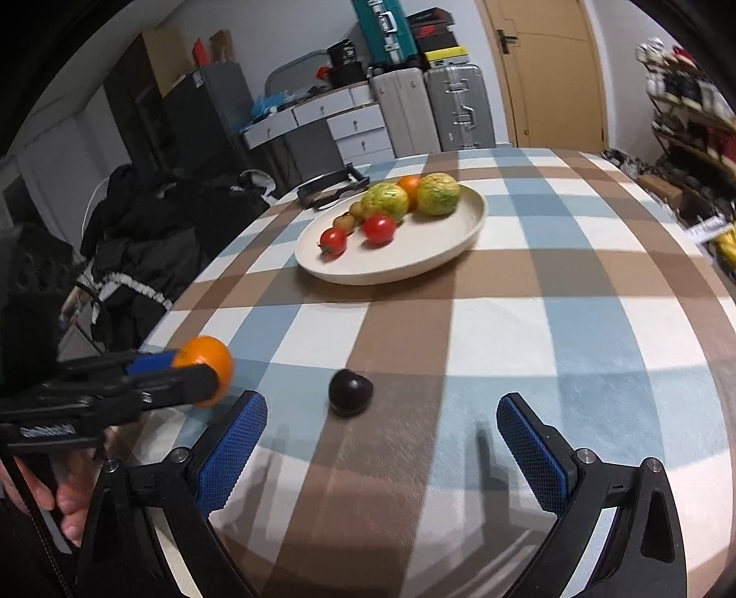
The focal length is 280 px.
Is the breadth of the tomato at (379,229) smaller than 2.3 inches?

yes

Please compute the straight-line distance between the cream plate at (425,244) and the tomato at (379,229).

1.8 inches

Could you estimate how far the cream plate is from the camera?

10.1 inches

